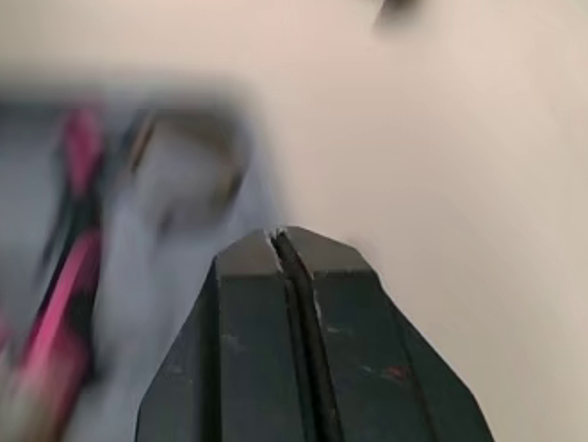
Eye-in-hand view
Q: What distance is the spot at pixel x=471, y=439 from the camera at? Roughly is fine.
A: Around 6 centimeters
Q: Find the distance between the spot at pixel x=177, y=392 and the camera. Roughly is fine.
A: Around 6 centimeters
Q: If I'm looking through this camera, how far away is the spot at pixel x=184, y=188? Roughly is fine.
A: Around 24 centimeters
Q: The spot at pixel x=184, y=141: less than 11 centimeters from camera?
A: No
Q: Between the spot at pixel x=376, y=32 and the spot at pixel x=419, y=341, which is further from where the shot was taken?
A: The spot at pixel x=376, y=32
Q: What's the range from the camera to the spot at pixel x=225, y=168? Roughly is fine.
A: Around 24 centimeters
